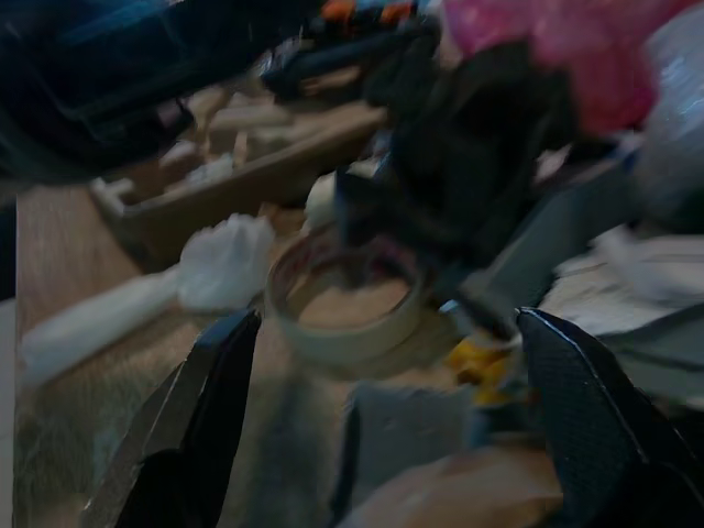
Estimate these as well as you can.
[request] How far away from the viewer does the spot at pixel <644, 400> sit, in inches? No need to be exact. Spell it out.
[reply] three inches
[request] How far does the camera sit from the spot at pixel <608, 451>, in inches? No need to be exact. Spell it out.
[reply] three inches
[request] What depth would a depth sensor at the camera report for the spot at pixel <254, 414>, in inches? No need to be exact. Spell it out.
[reply] seven inches
[request] I'm wondering how far the spot at pixel <520, 230> is from the spot at pixel <53, 295>. [inches] No need to be exact. Spell it out.
[reply] twelve inches
[request] What's the distance from my viewpoint to the spot at pixel <520, 230>, in inches? No need to be exact. Spell it out.
[reply] seven inches
[request] camera to the spot at pixel <595, 19> distance pls
[inches] No need to be exact. Spell it out.
[reply] twelve inches
[request] How far is the spot at pixel <254, 414> located from the spot at pixel <644, 400>, in inches? No need to be exact. Spell it out.
[reply] six inches
[request] Please tell me the depth of the spot at pixel <619, 26> as seen from the camera. [inches] No need to be exact. Spell it out.
[reply] eleven inches
